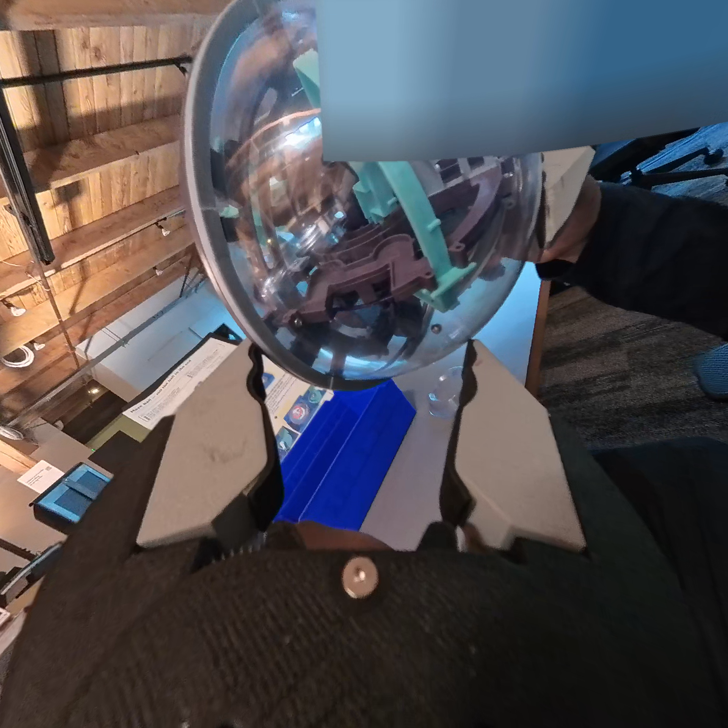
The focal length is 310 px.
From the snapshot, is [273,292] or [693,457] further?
[693,457]

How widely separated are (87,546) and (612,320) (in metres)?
1.803

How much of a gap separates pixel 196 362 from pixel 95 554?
85.1 centimetres

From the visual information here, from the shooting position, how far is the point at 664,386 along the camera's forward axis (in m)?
1.038

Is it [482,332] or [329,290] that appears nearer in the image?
[329,290]

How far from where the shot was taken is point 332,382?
0.124 meters

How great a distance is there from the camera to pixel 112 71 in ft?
8.371

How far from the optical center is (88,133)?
287.7 centimetres

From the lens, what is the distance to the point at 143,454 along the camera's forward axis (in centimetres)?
7.5

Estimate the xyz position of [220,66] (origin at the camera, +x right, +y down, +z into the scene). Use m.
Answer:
(-0.043, -0.089, 0.091)

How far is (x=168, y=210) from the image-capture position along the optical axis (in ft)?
14.470

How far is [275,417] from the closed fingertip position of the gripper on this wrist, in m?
0.608

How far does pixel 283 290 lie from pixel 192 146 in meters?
0.046

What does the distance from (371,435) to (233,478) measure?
451 millimetres

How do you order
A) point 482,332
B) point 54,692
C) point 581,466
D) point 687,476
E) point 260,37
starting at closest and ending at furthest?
point 54,692
point 581,466
point 260,37
point 687,476
point 482,332

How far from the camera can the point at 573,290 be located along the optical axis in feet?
5.715

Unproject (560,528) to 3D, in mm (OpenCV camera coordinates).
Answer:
(39, 33, 60)

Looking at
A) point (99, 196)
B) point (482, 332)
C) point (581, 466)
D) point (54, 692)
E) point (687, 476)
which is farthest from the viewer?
point (99, 196)

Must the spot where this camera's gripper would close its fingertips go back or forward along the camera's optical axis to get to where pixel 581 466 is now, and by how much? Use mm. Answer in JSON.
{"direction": "back", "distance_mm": 79}

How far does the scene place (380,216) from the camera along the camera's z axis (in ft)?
0.324

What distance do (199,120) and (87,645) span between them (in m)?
0.120

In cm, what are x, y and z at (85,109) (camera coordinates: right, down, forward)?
(-244.4, -223.5, 267.7)

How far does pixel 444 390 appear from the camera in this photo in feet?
1.827

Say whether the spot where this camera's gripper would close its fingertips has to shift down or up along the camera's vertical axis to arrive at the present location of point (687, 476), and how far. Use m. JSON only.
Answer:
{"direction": "down", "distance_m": 0.147}

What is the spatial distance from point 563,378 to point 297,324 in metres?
1.537

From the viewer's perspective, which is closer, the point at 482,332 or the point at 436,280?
the point at 436,280

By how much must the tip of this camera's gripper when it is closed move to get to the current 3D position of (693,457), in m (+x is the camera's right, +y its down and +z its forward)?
(0.401, 0.128, 0.219)
